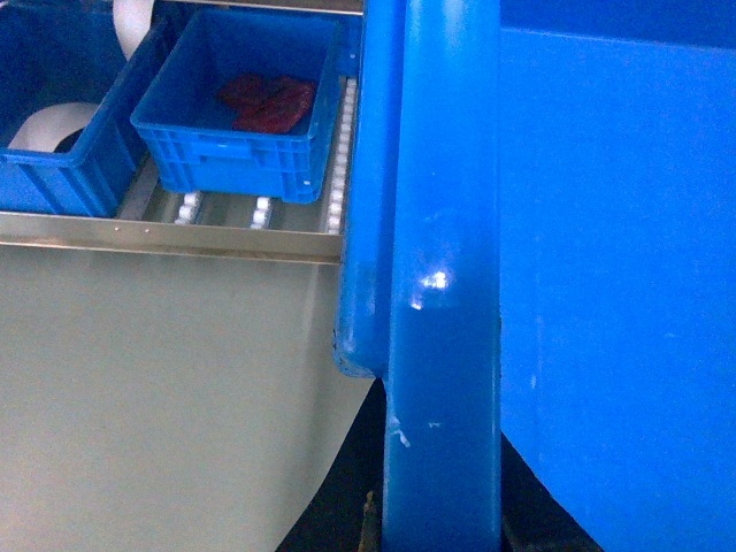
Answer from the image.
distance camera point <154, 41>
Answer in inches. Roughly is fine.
The range from the camera to point <154, 41> is 38 in.
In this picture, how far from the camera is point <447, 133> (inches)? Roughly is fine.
In this image, the depth of point <447, 133> is roughly 3 in.
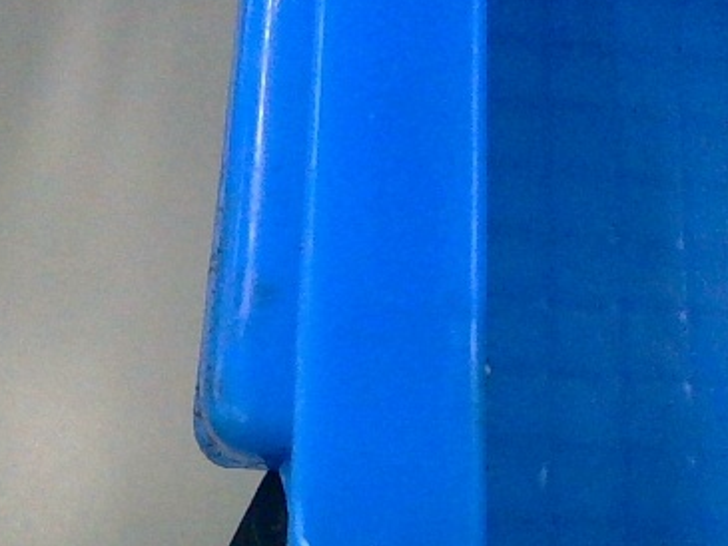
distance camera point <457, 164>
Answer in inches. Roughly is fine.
The range from the camera to point <457, 164> is 3 in.
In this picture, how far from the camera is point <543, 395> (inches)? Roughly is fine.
In this image, the depth of point <543, 395> is roughly 9 in.
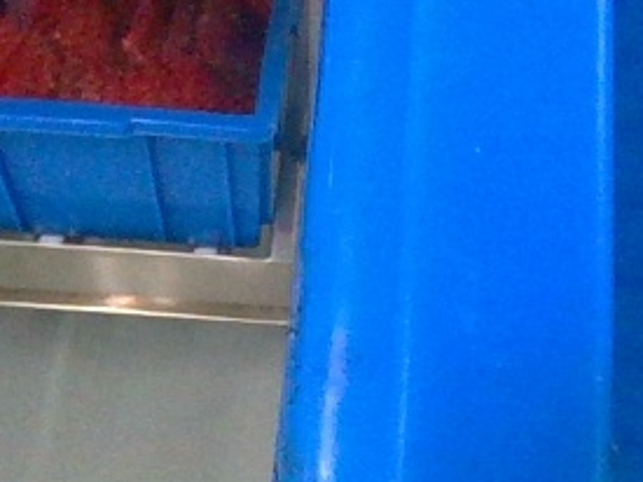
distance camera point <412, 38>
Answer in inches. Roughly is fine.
The range from the camera to point <412, 38> is 3 in.
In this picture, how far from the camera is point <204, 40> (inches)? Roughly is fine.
In this image, the depth of point <204, 40> is roughly 42 in.
